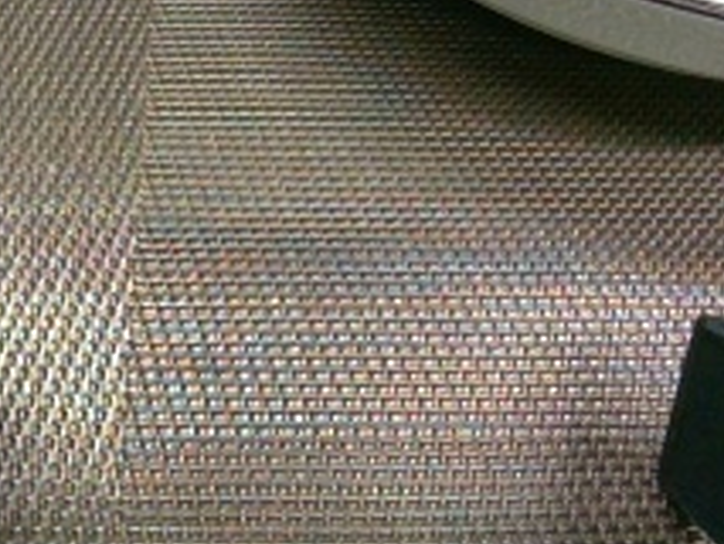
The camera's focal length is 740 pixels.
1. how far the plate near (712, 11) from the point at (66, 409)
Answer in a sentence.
The vector from the plate near (712, 11) to the point at (66, 409) has a length of 9.6 centimeters.
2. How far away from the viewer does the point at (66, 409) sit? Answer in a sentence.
Seen from the camera, the point at (66, 409) lies at a depth of 9.8 centimeters.
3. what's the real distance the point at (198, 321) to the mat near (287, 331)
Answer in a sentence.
The segment joining the point at (198, 321) and the mat near (287, 331) has a length of 1.3 centimeters.
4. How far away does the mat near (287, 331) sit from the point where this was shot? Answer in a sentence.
The mat near (287, 331) sits 10.9 centimeters from the camera.
